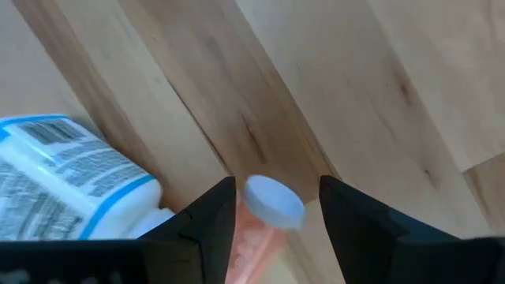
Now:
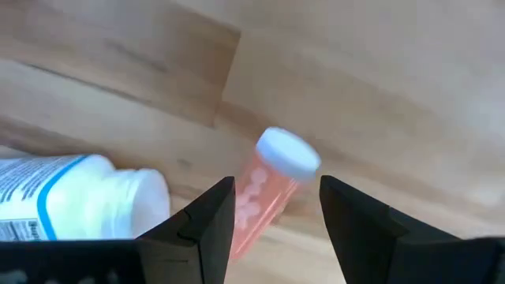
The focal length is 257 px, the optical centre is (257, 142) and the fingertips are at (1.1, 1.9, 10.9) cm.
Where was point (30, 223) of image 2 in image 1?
[77, 217]
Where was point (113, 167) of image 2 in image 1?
[157, 197]
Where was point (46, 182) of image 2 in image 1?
[115, 190]
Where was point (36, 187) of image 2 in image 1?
[106, 190]
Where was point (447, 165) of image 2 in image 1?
out of view
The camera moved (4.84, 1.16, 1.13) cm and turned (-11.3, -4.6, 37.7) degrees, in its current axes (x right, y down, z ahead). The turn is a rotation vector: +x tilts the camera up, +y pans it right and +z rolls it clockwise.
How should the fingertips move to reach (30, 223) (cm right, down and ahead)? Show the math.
In image 1: (77, 217)
Lens distortion: small
Corrected for the turn = (77, 217) rotated by (11.3, 4.6, -37.7) degrees = (174, 243)
Parallax in x = 174 − 30 = 144 px
Pixels from centre = 174 − 257 = -83 px
Depth = (focal length × move right − pixels from centre × move ahead) ÷ parallax = (257 × 4.84 − (-83) × 1.13) ÷ 144 = (1243.88 − (-93.79)) ÷ 144 = 1337.67 ÷ 144 = 9.3 cm
Right of the camera ≈ -8.4 cm
Down from the camera ≈ 3.0 cm
From the fingertips = (right, down, depth) − fingertips = (-8.4, 3.0, 9.3) − (1.1, 1.9, 10.9) = (-9.5, 1.1, -1.6) cm
If I closed now, would that point be between the fingertips? no
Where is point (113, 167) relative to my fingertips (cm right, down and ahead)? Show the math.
In image 1: (157, 197)
Lens distortion: small
Corrected for the turn = (157, 197) rotated by (11.3, 4.6, -37.7) degrees = (217, 188)
Parallax in x = 217 − 113 = 104 px
Pixels from centre = 217 − 257 = -40 px
Depth = (focal length × move right − pixels from centre × move ahead) ÷ parallax = (257 × 4.84 − (-40) × 1.13) ÷ 104 = (1243.88 − (-45.2)) ÷ 104 = 1289.08 ÷ 104 = 12.4 cm
Right of the camera = (x − centre x) × depth ÷ focal length = (113 − 257) × 12.4 ÷ 257 = -6.9 cm
Down from the camera = (y − centre y) × depth ÷ focal length = (167 − 142) × 12.4 ÷ 257 = 1.2 cm
From the fingertips = (right, down, depth) − fingertips = (-6.9, 1.2, 12.4) − (1.1, 1.9, 10.9) = (-8.0, -0.7, 1.5) cm
If I closed now, would that point be between the fingertips? no
